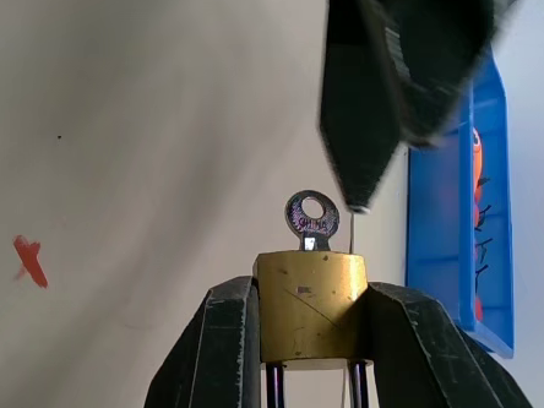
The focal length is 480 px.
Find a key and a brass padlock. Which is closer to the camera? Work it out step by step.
Key: pixel (310, 218), depth ≈ 12.0 cm
Brass padlock: pixel (310, 306), depth ≈ 9.8 cm
Comparison: 9.8 < 12.0
Answer: brass padlock
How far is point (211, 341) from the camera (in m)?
0.072
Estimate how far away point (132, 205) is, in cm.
18.1
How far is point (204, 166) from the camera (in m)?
0.218
